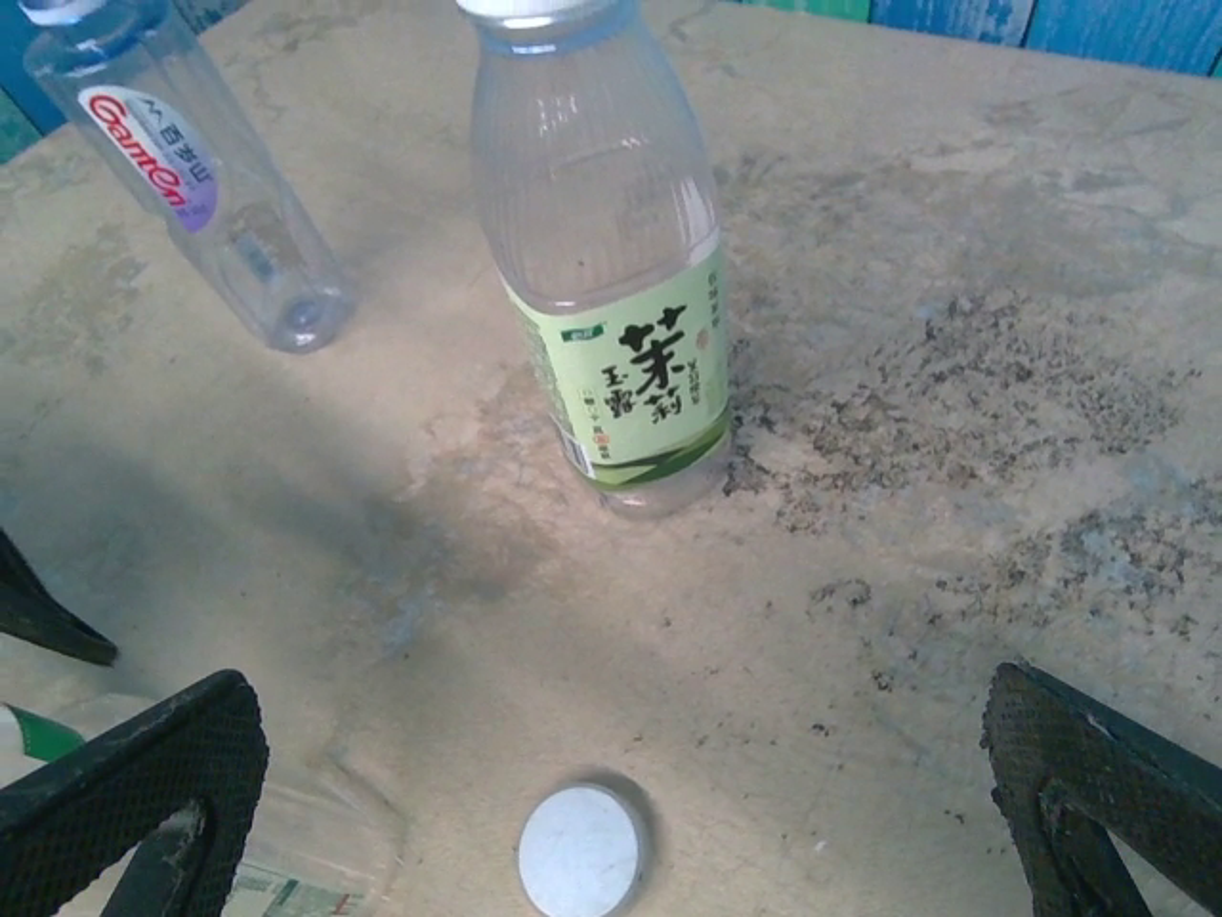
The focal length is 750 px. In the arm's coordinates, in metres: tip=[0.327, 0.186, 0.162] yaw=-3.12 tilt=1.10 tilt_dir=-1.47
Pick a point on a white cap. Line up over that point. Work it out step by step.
White cap: at (583, 845)
Where the gripper would land: (710, 863)
Offset right in the image ~ -0.037 m
Offset up in the image ~ 0.004 m
Image right, in the arm's axes = (cos(yaw), sin(yaw)) = (cos(-3.12), sin(-3.12)) = (-1.000, -0.022)
Image up, in the arm's axes = (-sin(yaw), cos(yaw)) = (0.022, -1.000)
Move = offset right * image right + offset up * image up = -0.037 * (-1.000, -0.022) + 0.004 * (0.022, -1.000) = (0.037, -0.003) m
New position = tip + move = (0.327, 0.186) + (0.037, -0.003) = (0.364, 0.183) m
Length of the move = sqrt(0.037**2 + (-0.003)**2) = 0.037 m
Lined up before the move (within 0.02 m)? 0.037 >= 0.02, so no
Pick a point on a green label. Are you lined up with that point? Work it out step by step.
Green label: at (634, 373)
Where the gripper would land: (710, 863)
Offset right in the image ~ -0.007 m
Offset up in the image ~ 0.116 m
Image right, in the arm's axes = (cos(yaw), sin(yaw)) = (cos(-3.12), sin(-3.12)) = (-1.000, -0.022)
Image up, in the arm's axes = (-sin(yaw), cos(yaw)) = (0.022, -1.000)
Move = offset right * image right + offset up * image up = -0.007 * (-1.000, -0.022) + 0.116 * (0.022, -1.000) = (0.010, -0.116) m
New position = tip + move = (0.327, 0.186) + (0.010, -0.116) = (0.337, 0.070) m
Length of the move = sqrt(0.010**2 + (-0.116)**2) = 0.116 m
Lined up (within 0.02 m)? 0.116 >= 0.02, so no
